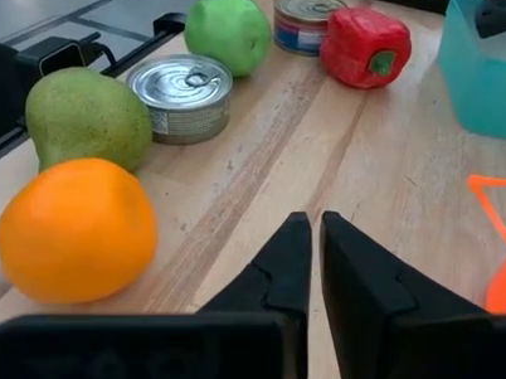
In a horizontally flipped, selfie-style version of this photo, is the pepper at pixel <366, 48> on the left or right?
left
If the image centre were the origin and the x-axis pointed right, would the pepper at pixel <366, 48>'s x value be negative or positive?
positive
